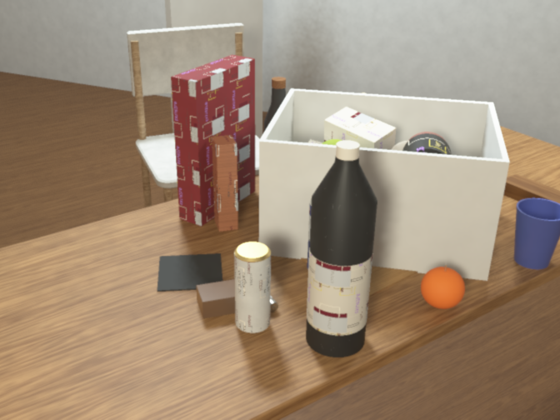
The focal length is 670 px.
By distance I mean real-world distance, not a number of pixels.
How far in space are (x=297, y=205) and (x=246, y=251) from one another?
8.58 inches

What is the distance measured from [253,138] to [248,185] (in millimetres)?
101

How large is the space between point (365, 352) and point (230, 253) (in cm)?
34.6

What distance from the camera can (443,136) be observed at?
1354 mm

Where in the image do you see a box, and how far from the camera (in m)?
(225, 182), 1.246 m

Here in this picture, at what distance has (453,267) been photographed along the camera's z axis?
3.784 ft

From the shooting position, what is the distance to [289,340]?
3.278 feet

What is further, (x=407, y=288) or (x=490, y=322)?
(x=490, y=322)

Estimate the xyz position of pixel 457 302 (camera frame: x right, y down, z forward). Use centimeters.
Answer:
(27.7, 14.4, 105.3)

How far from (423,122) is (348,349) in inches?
22.45

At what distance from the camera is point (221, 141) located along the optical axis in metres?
1.227

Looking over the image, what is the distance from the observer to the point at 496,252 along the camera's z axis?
1.236 meters

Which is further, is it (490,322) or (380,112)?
(490,322)

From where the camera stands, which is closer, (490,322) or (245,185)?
(245,185)

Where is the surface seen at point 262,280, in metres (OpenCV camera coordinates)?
(-0.025, 0.102, 0.969)

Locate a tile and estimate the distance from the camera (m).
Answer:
[188, 272], 1.156 m

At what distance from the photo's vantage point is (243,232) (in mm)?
1287

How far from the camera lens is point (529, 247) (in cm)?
116.8

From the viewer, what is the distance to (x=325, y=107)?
1374 millimetres
